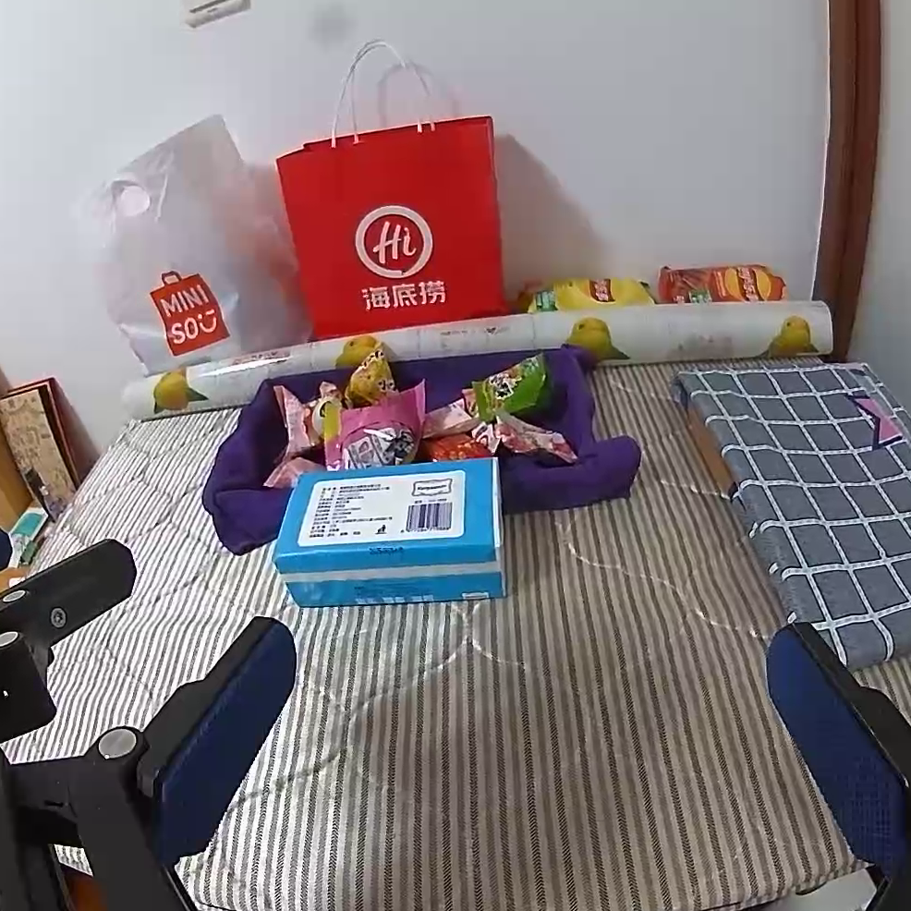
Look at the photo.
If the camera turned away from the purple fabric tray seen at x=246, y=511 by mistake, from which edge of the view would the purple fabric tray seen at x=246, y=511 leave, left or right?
left
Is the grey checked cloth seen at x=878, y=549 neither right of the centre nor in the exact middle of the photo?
no
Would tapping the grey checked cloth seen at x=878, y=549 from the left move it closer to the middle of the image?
no
